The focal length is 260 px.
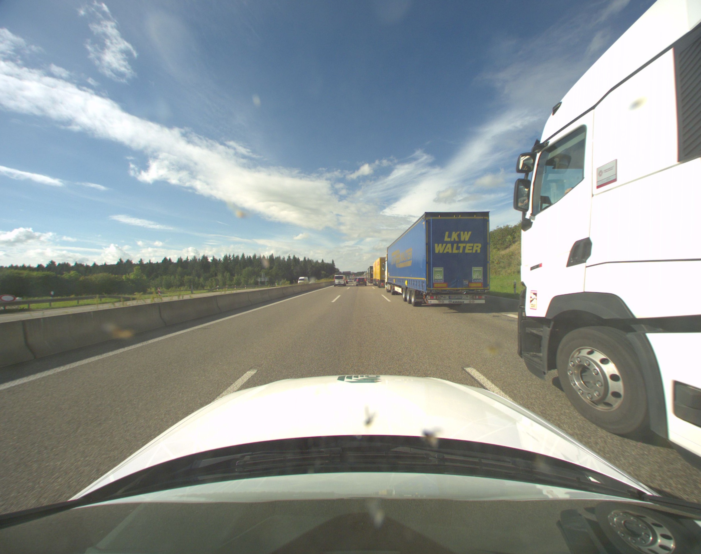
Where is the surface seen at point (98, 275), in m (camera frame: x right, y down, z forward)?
(-39.33, 0.02, 40.07)

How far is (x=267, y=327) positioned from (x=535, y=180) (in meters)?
7.66

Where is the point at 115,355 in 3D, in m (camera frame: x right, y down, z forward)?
(-5.10, 1.68, 5.57)

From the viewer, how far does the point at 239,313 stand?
1217 centimetres

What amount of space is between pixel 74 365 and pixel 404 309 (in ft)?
33.9

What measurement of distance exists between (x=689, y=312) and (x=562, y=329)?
1.44m

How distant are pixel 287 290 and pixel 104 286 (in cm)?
3741

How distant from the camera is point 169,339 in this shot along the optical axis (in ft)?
23.5

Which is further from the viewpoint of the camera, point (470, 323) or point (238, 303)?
point (238, 303)

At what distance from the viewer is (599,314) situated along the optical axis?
244 cm

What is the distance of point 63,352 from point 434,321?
9496mm

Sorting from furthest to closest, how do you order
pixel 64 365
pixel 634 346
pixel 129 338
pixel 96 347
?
1. pixel 129 338
2. pixel 96 347
3. pixel 64 365
4. pixel 634 346

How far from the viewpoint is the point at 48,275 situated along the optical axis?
120 ft

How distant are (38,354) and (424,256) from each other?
10888 mm

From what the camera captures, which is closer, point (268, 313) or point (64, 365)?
point (64, 365)

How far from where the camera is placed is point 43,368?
4.89 metres

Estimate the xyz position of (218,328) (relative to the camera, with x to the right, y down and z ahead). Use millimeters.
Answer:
(-4421, 1681, 8453)

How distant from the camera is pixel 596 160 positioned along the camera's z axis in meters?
2.55

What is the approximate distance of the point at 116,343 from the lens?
668 cm

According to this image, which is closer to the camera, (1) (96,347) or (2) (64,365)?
(2) (64,365)

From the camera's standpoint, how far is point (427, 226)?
10.4 metres

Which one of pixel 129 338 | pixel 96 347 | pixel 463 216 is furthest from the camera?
pixel 463 216

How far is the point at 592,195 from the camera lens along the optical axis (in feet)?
8.47
